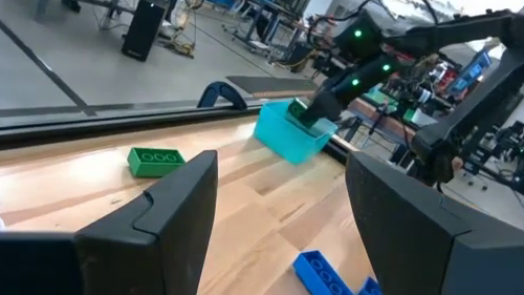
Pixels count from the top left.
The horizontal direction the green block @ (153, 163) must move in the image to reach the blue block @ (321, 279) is right.
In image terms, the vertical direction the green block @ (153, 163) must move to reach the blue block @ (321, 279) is down.
